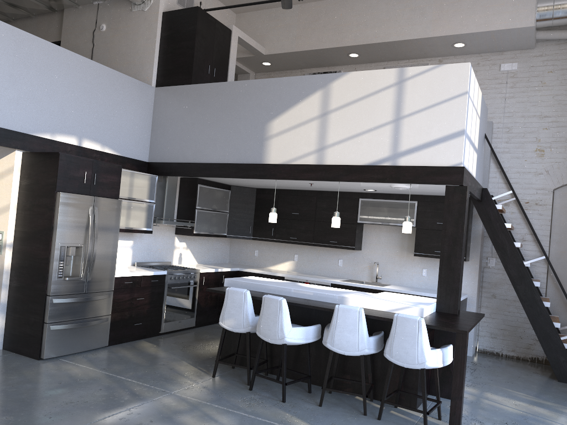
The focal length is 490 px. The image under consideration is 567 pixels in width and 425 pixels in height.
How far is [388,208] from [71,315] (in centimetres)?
461

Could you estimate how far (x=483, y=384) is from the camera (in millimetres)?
5689

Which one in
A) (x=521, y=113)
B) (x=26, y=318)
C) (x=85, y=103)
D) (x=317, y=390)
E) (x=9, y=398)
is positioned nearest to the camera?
(x=9, y=398)

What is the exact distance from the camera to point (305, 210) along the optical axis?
812 cm

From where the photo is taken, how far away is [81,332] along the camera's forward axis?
5.47 m

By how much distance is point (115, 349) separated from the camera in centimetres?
580

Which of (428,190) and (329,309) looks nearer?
(329,309)

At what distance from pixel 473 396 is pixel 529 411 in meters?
0.54

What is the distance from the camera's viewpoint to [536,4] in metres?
6.68

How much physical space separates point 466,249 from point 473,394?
2.27 meters

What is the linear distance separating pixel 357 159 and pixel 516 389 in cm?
319

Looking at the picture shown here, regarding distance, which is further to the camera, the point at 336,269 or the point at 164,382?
the point at 336,269

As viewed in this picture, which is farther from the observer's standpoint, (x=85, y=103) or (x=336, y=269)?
(x=336, y=269)

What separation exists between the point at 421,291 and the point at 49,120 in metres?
5.27

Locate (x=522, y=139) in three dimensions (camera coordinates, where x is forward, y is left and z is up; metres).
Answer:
(7.33, -3.57, 1.21)

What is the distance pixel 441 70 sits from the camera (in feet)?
17.3

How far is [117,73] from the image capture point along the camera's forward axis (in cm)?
654

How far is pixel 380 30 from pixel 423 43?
684 mm

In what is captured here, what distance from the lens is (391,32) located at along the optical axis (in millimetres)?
7520

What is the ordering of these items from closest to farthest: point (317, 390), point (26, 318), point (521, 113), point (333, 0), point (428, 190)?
1. point (317, 390)
2. point (26, 318)
3. point (428, 190)
4. point (521, 113)
5. point (333, 0)

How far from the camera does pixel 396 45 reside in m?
7.64

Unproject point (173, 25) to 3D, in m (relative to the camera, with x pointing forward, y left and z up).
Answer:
(7.15, 1.60, 2.84)

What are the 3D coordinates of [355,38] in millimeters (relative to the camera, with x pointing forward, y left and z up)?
(7788, -1146, 2883)
